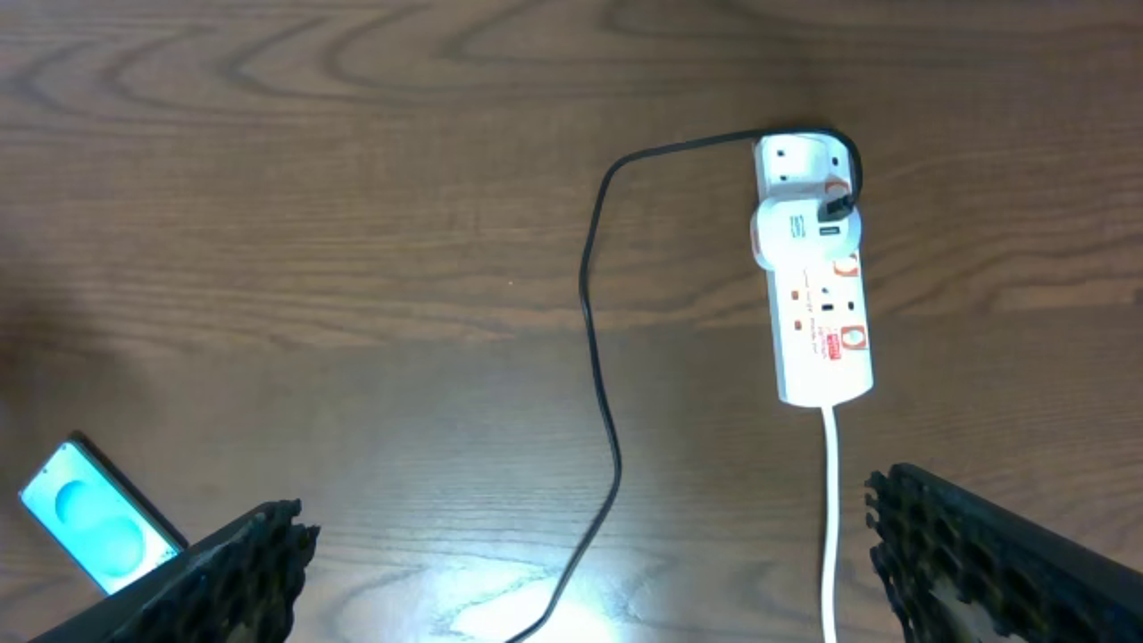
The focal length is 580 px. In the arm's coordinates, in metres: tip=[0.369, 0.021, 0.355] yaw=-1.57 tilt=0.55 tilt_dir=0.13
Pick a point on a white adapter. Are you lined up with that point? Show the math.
White adapter: at (804, 234)
Where the gripper would land: (603, 415)
Gap right in the picture ≈ 0.138 m
Gap up in the picture ≈ 0.127 m
Picture right, in the arm's axes = (cos(yaw), sin(yaw)) = (cos(-1.57), sin(-1.57)) = (0.001, -1.000)
Picture up, in the arm's axes = (-sin(yaw), cos(yaw)) = (1.000, 0.001)
Move = gap right · picture right + gap up · picture up = 0.138 · (0.001, -1.000) + 0.127 · (1.000, 0.001) = (0.127, -0.138) m
Target = tip + move = (0.369, 0.021) + (0.127, -0.138) = (0.496, -0.117) m
Distance to move = √(0.127² + (-0.138)²) = 0.188 m
Lined up (within 0.02 m)? 0.188 ≥ 0.02, so no
